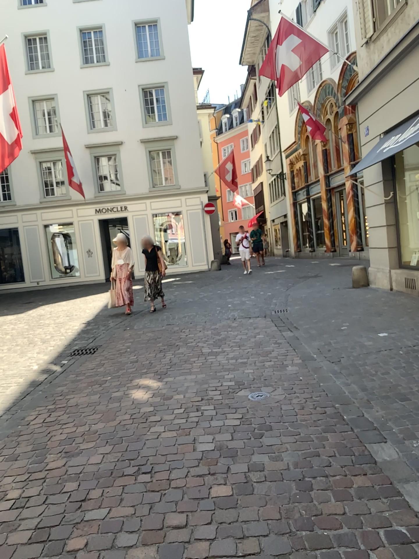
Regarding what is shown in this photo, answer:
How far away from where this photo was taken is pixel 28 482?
9.21 ft

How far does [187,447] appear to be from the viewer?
9.90 feet

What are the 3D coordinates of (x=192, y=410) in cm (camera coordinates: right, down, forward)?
(-14, 104, 368)

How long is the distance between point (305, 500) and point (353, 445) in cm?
70

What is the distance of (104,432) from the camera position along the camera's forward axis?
3.40m

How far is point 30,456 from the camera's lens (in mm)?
3180

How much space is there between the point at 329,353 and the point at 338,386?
991 mm

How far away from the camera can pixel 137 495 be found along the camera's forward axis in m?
2.48

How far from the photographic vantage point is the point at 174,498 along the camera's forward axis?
2.43 meters

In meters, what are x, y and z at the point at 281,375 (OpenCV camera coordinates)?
(0.67, 0.91, 4.39)

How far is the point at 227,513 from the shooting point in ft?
7.41

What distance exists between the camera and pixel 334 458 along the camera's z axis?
273 cm

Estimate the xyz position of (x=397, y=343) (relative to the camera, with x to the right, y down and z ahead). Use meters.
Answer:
(1.98, 0.69, 4.96)

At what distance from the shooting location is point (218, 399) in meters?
3.88

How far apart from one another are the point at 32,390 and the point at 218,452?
2729 mm
